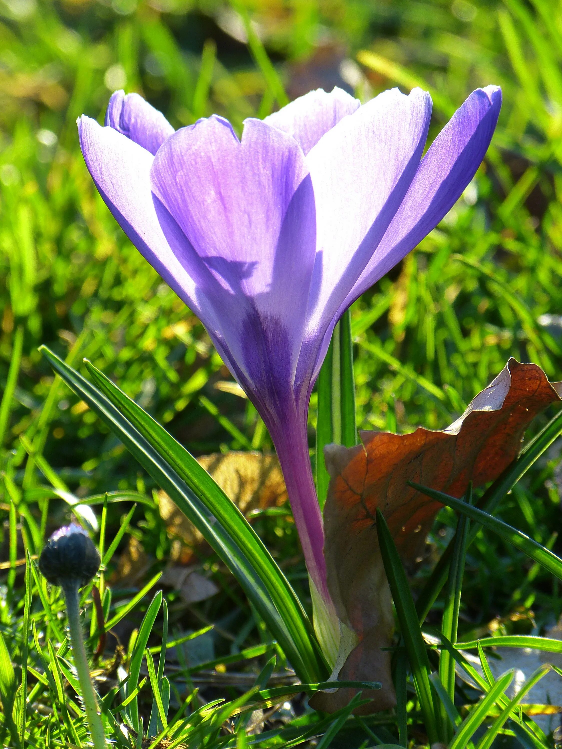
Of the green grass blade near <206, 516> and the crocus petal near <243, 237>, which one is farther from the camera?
The green grass blade sits farther back.
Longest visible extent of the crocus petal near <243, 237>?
Around 3.9 cm, longest side.
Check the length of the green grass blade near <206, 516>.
Roughly 6.6 cm.
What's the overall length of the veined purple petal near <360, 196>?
About 4.2 cm.
